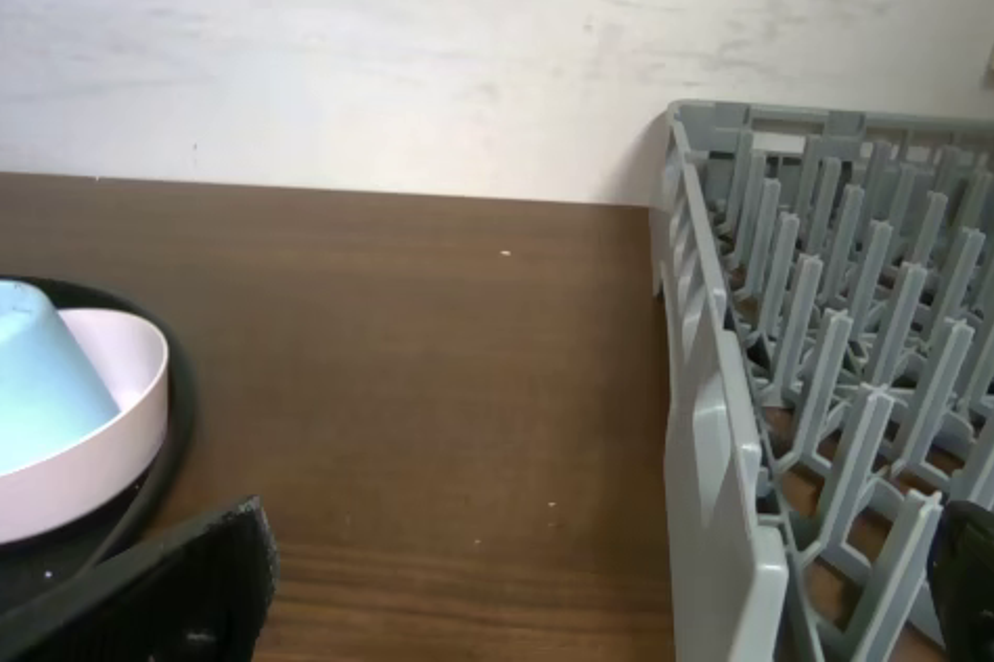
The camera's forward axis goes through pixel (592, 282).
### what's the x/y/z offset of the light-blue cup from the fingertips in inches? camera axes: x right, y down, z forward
(-8.9, 0.4, 6.7)

